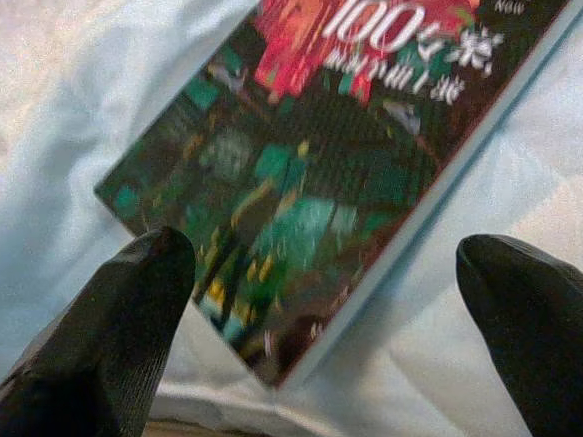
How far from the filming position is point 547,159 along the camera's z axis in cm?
12.5

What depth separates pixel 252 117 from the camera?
0.571 feet

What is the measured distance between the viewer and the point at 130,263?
77 mm

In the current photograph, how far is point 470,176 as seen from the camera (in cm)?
13.2

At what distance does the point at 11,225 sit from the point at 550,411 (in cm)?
25.6

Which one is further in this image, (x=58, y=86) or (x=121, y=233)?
(x=58, y=86)

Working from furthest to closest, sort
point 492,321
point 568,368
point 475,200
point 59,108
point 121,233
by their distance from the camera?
point 59,108 → point 121,233 → point 475,200 → point 492,321 → point 568,368

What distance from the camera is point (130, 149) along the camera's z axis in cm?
20.1

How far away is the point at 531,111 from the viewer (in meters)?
0.131

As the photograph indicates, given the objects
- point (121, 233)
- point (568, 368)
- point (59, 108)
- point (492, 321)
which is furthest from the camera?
point (59, 108)

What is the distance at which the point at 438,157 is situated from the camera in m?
0.130

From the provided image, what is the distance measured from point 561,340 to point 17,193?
25.6 cm

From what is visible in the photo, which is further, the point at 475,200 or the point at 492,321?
the point at 475,200

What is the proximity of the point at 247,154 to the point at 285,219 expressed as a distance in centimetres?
3.7

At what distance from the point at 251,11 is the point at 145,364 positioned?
191 mm

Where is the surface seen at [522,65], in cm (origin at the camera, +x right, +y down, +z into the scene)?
(7.7, -5.1, 13.1)

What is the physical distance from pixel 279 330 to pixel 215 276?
0.035 metres

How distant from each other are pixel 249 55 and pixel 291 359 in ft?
0.464

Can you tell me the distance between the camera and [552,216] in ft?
0.398

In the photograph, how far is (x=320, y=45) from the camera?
174mm

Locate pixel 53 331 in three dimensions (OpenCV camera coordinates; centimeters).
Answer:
(-3.7, 1.7, 6.2)

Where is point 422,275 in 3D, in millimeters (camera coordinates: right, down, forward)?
(44, 19, 134)

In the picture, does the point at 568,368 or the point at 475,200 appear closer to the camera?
the point at 568,368
